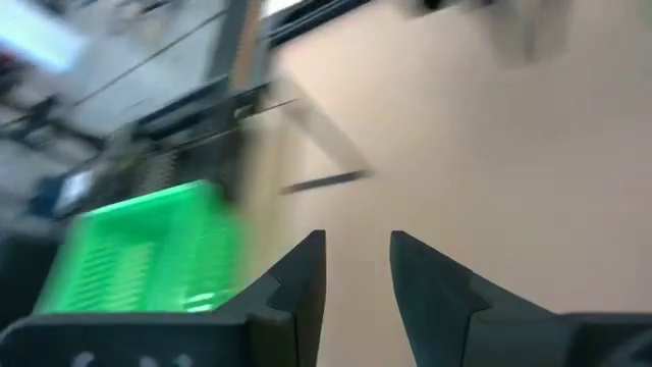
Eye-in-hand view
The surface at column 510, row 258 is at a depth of 28.8 cm.
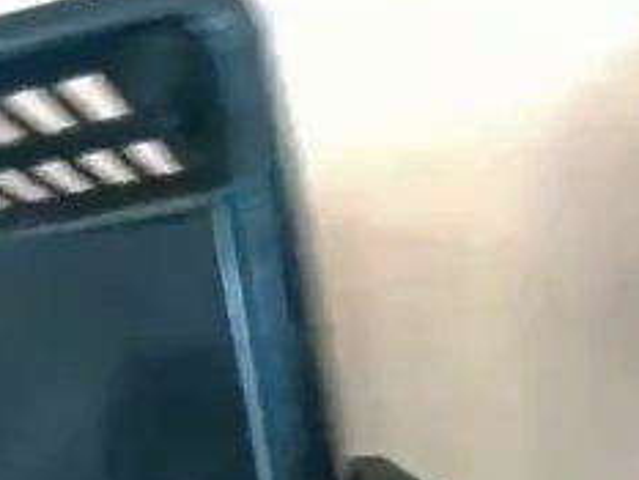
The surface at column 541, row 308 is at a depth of 13.9 cm.
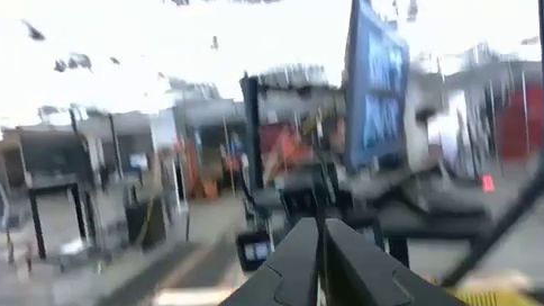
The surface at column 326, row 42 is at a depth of 351.1 cm.
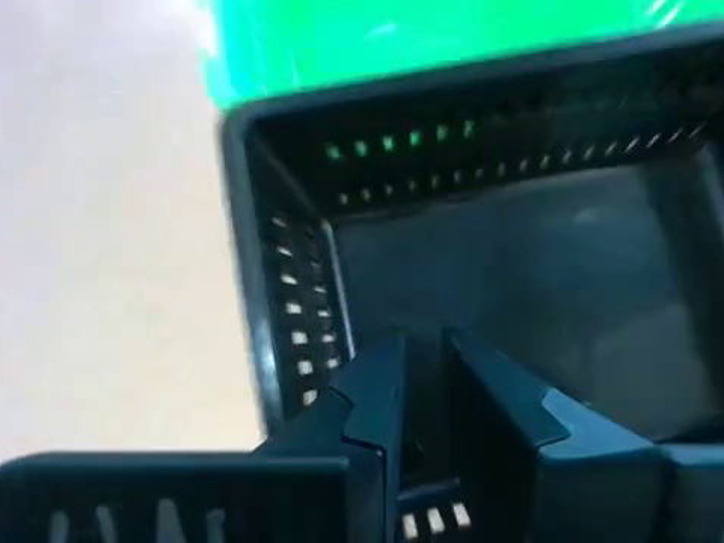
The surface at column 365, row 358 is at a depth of 8.8 cm.
